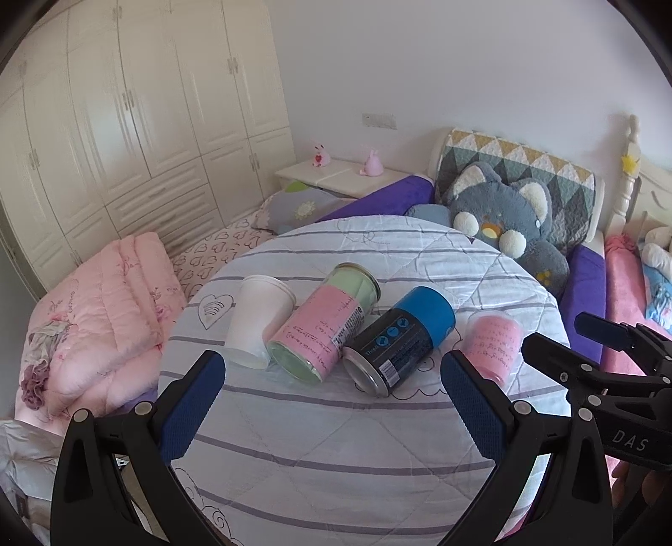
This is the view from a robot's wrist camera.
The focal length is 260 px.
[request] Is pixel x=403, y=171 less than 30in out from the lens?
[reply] Nope.
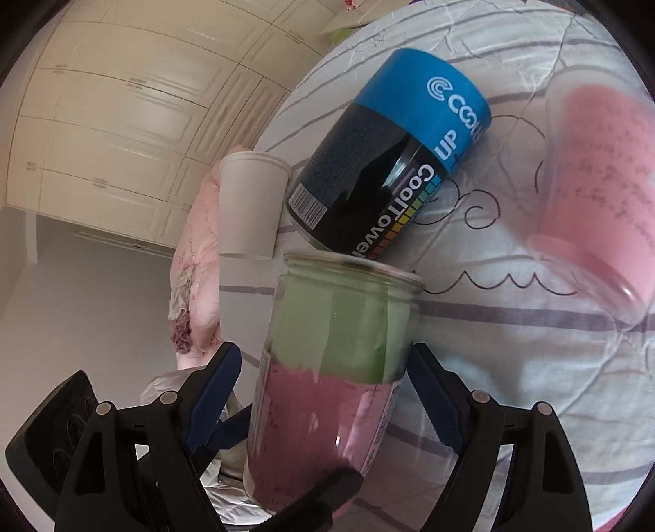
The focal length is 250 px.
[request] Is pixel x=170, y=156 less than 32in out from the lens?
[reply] Nope.
